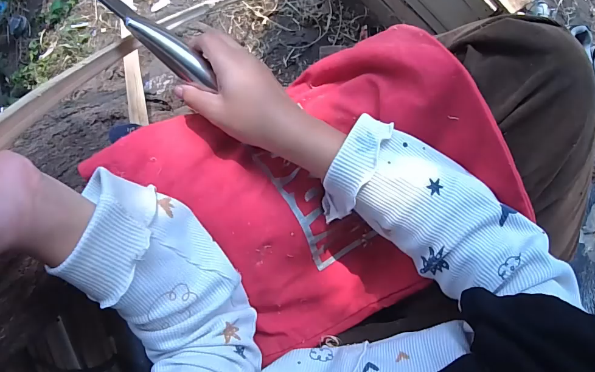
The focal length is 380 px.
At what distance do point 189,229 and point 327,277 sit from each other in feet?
0.52

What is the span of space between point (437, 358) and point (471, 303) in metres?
0.05

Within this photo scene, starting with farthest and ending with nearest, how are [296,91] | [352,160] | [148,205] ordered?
[296,91]
[352,160]
[148,205]

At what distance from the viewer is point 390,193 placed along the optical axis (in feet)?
0.96

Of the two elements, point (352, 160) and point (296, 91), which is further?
point (296, 91)

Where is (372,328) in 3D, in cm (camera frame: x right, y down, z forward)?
(8.4, 15.0, 37.7)

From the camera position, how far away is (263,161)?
14.33 inches

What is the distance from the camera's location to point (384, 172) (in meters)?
0.29

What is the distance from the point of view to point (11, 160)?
0.17 metres

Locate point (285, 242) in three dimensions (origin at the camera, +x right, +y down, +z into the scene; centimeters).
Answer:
(-1.1, 5.3, 34.5)

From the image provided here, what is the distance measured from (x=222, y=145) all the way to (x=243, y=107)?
76 millimetres

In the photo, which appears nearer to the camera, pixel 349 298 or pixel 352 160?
pixel 352 160

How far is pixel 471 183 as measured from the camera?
281mm

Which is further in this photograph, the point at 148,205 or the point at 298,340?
the point at 298,340

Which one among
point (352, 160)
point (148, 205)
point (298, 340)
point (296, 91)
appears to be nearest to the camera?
point (148, 205)

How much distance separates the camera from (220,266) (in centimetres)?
30.3

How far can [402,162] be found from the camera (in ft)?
0.98

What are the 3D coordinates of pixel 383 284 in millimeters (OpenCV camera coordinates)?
(92, 101, 378)

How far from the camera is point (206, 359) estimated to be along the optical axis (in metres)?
0.28

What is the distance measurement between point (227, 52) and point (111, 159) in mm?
143

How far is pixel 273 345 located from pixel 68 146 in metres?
0.35

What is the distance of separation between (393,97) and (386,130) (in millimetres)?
40

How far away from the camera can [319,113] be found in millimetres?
370
